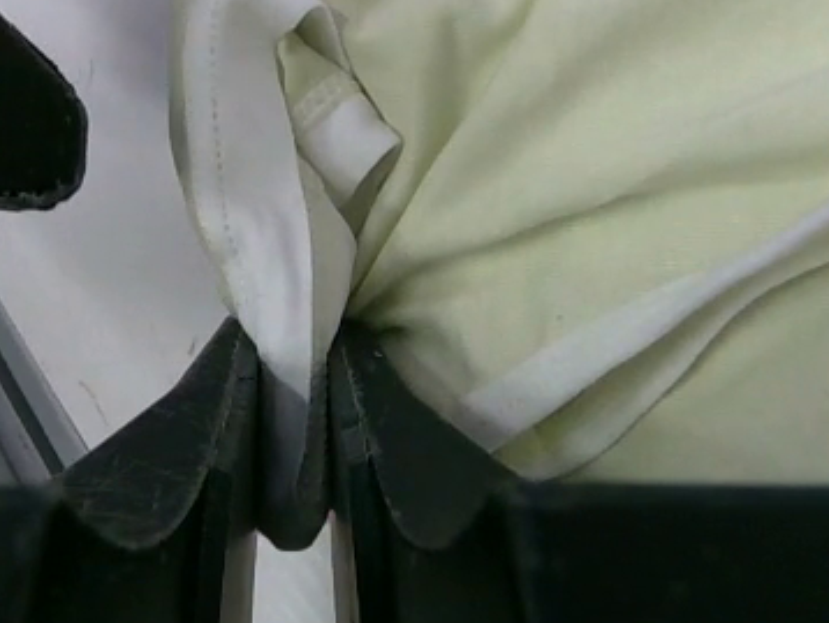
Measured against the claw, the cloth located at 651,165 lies right.
